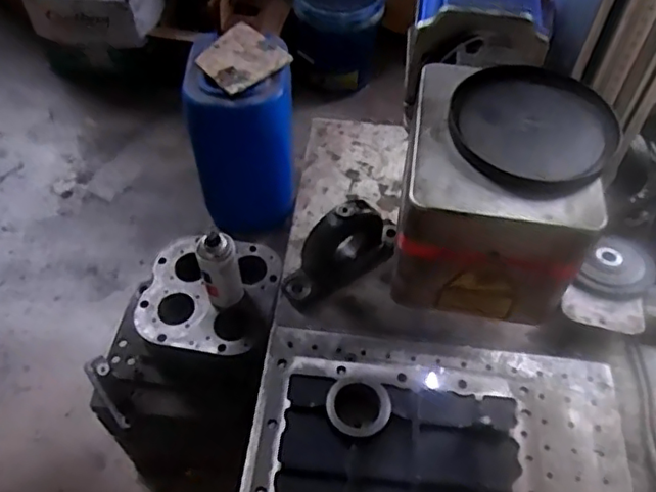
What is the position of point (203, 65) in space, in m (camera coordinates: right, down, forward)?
(-0.282, -0.409, 1.396)

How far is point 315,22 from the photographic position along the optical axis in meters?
1.871

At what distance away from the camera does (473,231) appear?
12.34 inches

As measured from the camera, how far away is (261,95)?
1.377 metres

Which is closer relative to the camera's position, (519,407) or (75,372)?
(519,407)

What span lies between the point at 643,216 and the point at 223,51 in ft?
3.379

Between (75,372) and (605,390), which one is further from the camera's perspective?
(75,372)

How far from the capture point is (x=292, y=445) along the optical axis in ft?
1.780

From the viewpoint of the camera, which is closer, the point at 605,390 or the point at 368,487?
the point at 368,487

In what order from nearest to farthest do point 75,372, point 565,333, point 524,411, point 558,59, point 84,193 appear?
point 558,59 < point 524,411 < point 565,333 < point 75,372 < point 84,193

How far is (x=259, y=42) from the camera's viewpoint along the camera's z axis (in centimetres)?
144.2

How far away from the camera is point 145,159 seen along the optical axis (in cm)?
188.8

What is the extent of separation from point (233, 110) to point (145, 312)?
0.553 metres

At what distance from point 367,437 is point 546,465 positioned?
164 mm

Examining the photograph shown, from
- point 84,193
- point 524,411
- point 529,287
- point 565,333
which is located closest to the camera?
point 529,287

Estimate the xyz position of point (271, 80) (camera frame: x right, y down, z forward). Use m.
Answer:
(-0.129, -0.376, 1.395)

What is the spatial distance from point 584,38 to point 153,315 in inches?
30.50

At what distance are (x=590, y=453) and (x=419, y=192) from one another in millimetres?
384

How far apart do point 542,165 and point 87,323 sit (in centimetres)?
138.0

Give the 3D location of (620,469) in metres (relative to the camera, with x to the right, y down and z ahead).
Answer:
(0.264, 0.201, 0.555)

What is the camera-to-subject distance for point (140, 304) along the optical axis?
3.323 ft

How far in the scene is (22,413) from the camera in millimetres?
1311

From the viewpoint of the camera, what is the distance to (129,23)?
192.2cm
